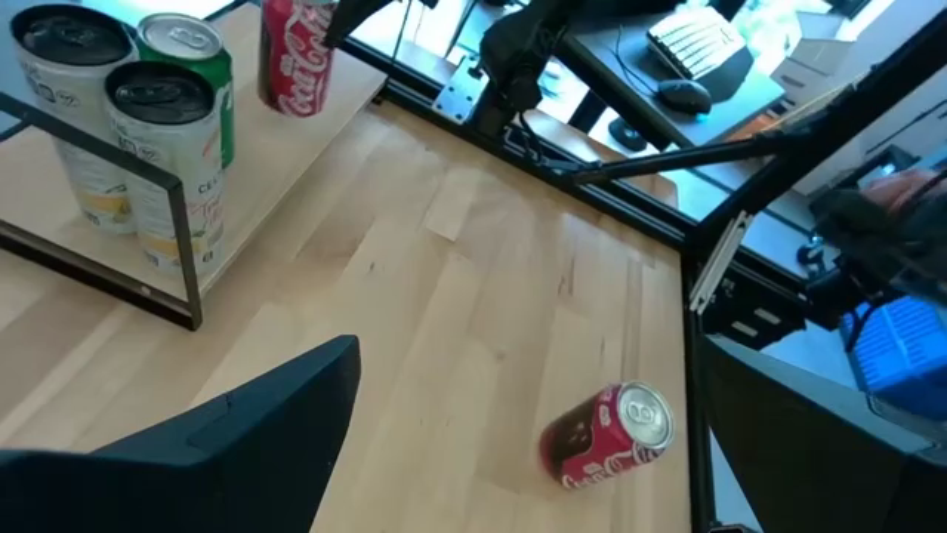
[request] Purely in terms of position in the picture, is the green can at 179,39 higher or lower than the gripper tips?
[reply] higher
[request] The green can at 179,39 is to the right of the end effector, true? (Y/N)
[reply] N
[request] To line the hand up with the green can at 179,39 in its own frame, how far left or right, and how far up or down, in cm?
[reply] left: 22.5 centimetres, then up: 9.6 centimetres
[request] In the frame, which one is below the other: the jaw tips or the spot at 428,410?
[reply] the spot at 428,410
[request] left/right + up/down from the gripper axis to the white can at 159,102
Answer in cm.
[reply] left: 19.2 centimetres, then up: 5.4 centimetres
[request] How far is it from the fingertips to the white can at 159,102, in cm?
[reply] 27.5 centimetres
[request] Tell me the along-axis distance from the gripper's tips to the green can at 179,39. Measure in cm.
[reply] 27.9 centimetres
